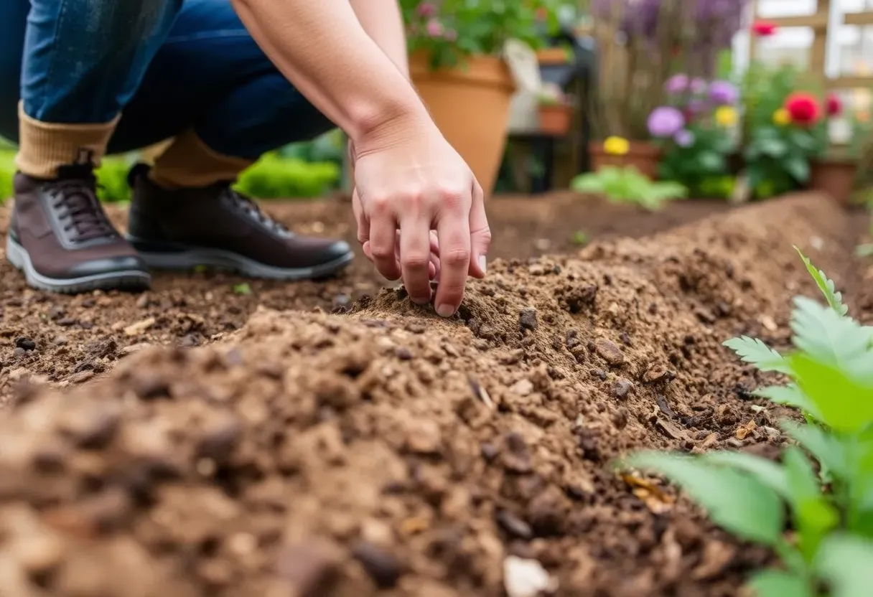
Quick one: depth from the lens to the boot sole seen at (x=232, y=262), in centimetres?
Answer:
roughly 147.2 centimetres
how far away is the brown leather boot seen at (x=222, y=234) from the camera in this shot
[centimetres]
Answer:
roughly 145.7 centimetres
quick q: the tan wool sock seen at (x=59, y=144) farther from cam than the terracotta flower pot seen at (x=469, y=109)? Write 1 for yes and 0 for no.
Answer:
0
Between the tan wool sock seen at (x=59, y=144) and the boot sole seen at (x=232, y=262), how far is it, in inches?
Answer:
roughly 10.8 inches
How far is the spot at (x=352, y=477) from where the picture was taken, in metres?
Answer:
roughly 0.782 metres
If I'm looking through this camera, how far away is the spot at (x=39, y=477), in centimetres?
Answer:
roughly 73.4 centimetres
